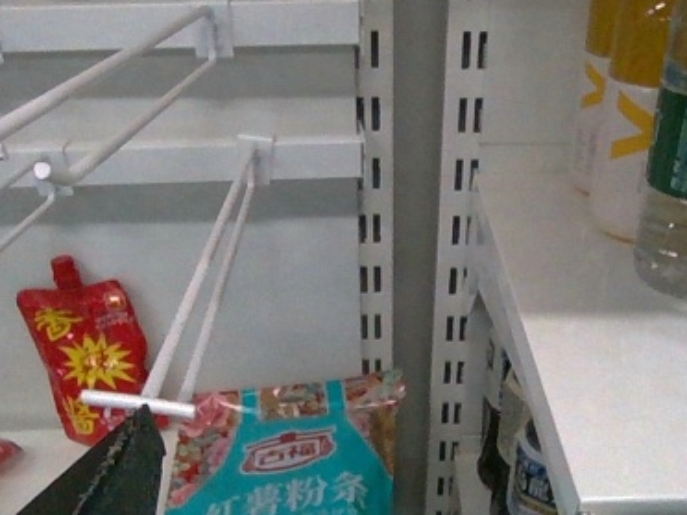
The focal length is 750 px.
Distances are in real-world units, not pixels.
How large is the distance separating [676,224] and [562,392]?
124 mm

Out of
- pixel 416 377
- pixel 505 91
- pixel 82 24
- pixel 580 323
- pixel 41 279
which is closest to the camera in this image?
pixel 580 323

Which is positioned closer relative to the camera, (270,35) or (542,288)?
(542,288)

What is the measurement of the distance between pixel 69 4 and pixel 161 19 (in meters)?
0.06

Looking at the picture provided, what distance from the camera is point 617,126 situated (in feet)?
1.44

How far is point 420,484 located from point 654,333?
435mm

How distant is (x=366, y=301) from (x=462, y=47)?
0.23 m

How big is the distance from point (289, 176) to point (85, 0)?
17.7 cm

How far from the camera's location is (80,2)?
505mm

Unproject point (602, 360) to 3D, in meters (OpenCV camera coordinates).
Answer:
(0.128, 0.051, 0.356)

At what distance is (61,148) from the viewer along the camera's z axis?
1.736ft

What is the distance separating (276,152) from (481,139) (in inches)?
6.22

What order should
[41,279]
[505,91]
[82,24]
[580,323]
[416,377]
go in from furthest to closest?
[416,377] > [41,279] > [505,91] > [82,24] > [580,323]

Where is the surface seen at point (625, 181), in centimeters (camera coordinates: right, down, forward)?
(17.4, -4.6, 44.5)

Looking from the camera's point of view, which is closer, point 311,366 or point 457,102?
point 457,102

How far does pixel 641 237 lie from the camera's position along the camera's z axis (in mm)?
414

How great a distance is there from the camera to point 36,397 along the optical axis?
0.68m

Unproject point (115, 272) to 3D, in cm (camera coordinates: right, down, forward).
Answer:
(-18.4, 1.3, 61.6)

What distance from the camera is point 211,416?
0.67m

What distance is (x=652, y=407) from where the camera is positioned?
324 millimetres

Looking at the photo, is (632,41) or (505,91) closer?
(632,41)

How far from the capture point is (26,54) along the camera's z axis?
521 mm

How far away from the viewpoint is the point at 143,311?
25.01 inches
